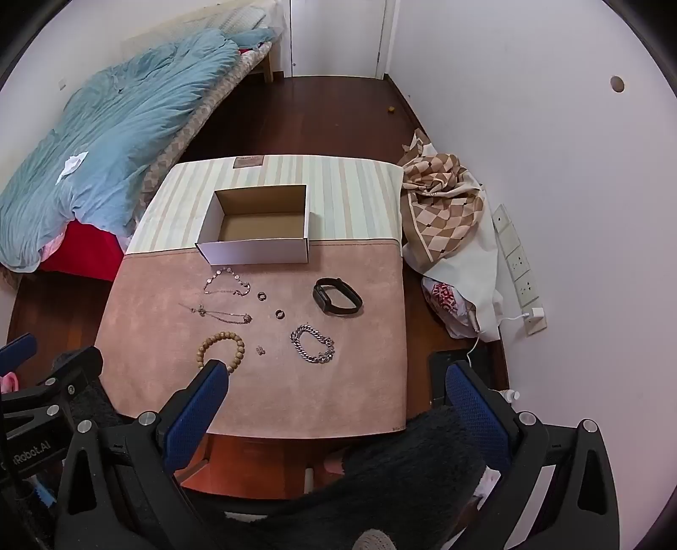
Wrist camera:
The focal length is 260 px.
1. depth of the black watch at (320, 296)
0.383 m
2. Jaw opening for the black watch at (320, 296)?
0.071 m
